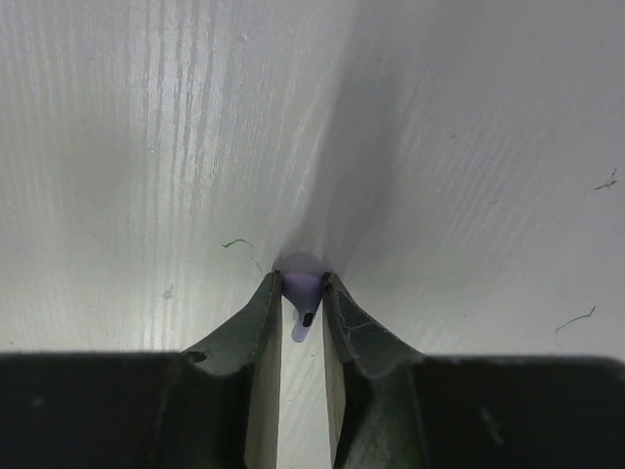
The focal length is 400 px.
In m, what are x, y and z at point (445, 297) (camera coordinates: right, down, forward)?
(0.051, 0.024, 0.153)

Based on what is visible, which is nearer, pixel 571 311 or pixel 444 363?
pixel 444 363

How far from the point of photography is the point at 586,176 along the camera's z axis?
12.6 centimetres

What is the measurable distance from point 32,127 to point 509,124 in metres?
0.147

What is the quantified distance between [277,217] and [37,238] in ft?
0.294

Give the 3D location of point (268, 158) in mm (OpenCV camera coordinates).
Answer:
(-14, -24, 126)

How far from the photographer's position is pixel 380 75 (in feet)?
0.369

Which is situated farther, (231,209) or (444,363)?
(231,209)

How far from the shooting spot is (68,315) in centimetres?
16.3

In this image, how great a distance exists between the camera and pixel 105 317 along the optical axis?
163 millimetres

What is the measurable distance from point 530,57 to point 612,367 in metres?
0.102

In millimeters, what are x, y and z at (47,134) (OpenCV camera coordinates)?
(-84, -32, 124)

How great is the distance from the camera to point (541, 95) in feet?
0.374

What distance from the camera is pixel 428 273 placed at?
14.7cm

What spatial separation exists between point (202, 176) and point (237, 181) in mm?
11

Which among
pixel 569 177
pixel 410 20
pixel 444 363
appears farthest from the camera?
pixel 569 177

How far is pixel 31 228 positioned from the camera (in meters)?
0.142

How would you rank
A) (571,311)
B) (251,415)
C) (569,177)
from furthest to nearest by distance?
1. (571,311)
2. (569,177)
3. (251,415)

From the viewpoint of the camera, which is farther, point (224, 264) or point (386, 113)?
point (224, 264)

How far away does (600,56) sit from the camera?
108 mm

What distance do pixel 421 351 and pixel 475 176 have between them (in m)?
0.079

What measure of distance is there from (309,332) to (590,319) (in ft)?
0.367

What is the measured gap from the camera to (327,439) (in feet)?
0.666
